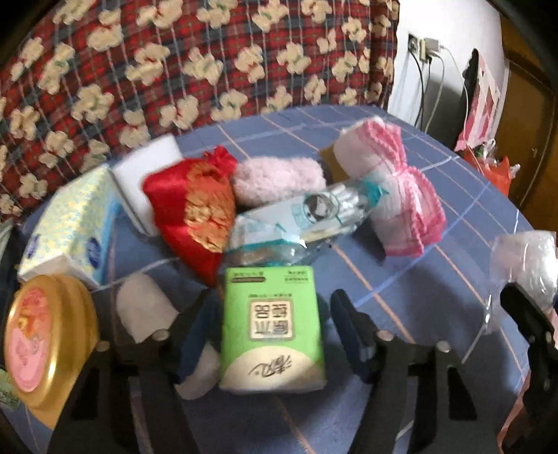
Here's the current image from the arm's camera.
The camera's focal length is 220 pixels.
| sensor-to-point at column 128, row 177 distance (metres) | 0.11 |
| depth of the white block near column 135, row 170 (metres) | 0.11 |
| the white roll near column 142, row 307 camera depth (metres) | 0.10 |
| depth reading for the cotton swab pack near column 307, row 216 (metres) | 0.13 |
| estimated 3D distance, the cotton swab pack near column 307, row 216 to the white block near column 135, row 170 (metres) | 0.12 |
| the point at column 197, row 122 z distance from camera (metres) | 0.35 |
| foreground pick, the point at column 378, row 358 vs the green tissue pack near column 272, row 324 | point at column 378, row 358 |
